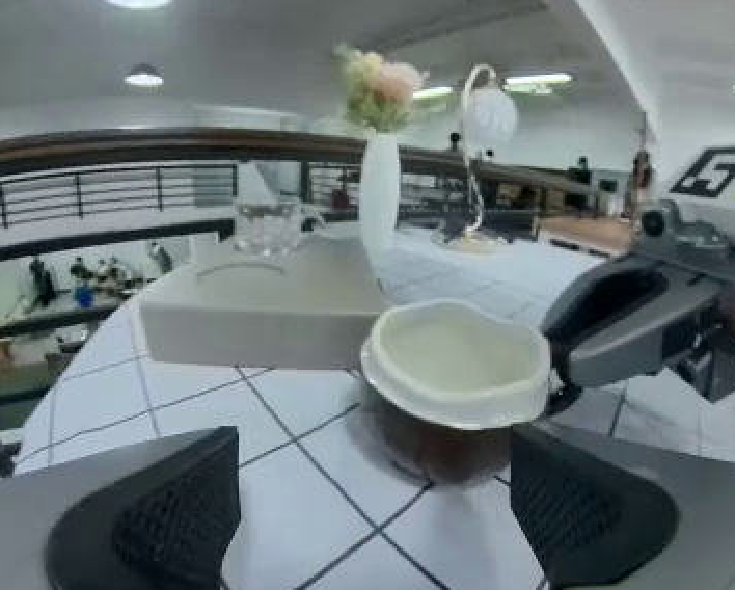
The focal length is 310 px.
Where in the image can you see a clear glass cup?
(264, 227)

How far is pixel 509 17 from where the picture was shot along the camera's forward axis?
3.015 m

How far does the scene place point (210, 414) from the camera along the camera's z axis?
17.9 cm

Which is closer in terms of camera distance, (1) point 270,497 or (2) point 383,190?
(1) point 270,497

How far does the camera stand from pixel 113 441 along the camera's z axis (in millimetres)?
146

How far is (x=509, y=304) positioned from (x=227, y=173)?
641.7cm

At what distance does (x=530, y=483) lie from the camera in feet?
0.261

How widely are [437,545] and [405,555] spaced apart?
0.050ft

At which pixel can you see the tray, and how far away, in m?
(258, 312), 0.209 m

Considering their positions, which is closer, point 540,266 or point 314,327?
point 314,327

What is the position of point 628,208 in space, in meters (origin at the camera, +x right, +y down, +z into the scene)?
(2.581, -0.826, 2.506)

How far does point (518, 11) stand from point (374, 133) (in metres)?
4.452

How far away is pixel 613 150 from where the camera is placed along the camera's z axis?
4.269 metres

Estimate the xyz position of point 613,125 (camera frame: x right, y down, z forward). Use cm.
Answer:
(423.3, -286.8, 412.1)

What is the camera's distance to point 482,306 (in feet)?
1.189

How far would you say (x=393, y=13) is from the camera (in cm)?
351.8

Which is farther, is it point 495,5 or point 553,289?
point 495,5

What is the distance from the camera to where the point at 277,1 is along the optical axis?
3.245 meters

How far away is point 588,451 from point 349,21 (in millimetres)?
5679
